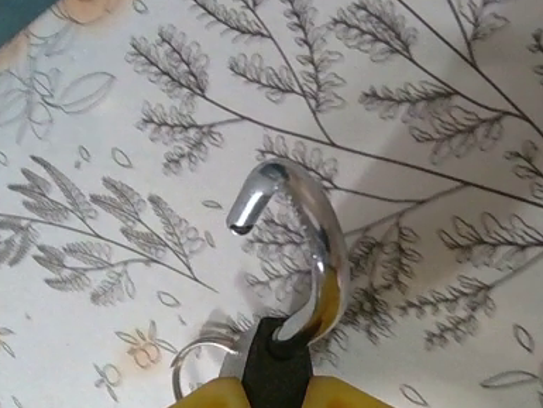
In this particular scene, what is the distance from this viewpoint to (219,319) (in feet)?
0.42

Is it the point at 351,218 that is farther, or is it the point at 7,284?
the point at 7,284

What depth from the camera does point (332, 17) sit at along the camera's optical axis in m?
0.11

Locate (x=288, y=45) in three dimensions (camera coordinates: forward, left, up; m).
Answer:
(0.113, -0.003, 0.032)

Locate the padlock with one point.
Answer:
[272, 357]

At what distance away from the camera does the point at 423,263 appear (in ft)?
0.34

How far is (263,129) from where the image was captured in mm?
118

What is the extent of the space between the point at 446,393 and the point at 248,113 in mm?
68

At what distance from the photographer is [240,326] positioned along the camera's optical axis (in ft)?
0.41

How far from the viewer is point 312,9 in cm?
11.0

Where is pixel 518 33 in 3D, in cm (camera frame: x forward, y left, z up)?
(9.2, -4.2, 2.9)

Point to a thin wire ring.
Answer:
(191, 360)

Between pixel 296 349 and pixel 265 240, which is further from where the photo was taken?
pixel 265 240

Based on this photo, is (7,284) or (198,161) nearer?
(198,161)

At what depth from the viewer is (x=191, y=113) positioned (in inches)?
4.97

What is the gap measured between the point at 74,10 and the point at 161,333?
0.282 ft

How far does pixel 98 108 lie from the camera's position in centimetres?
14.0
